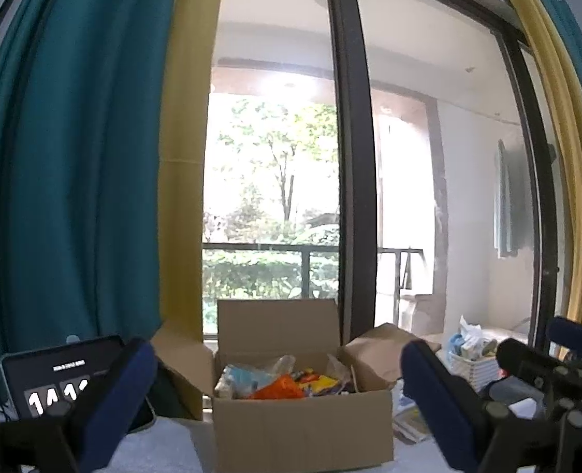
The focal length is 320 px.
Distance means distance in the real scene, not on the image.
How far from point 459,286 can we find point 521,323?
0.444m

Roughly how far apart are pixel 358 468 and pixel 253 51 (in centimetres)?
90.4

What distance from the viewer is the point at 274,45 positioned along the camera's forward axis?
71.9 centimetres

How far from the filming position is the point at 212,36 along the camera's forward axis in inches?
20.39

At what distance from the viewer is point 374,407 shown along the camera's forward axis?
1.319ft

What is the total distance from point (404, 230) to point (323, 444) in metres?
0.597

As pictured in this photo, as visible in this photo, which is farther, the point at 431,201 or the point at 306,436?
the point at 431,201

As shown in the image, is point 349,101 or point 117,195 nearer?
point 117,195

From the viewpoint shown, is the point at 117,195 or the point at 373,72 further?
the point at 373,72

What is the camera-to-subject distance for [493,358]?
529 millimetres

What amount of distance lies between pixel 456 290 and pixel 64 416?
1011 millimetres

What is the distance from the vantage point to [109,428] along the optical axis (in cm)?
6.5

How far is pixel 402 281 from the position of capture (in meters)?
0.815

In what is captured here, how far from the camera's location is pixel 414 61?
826 millimetres

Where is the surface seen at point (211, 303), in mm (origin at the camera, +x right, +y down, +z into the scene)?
(-181, 151, 694)

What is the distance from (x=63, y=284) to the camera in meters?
0.438

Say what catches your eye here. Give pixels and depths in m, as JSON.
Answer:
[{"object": "open cardboard box", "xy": [304, 428], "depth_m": 0.371}]

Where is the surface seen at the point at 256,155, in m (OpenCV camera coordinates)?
(-0.079, -0.189, 0.722)
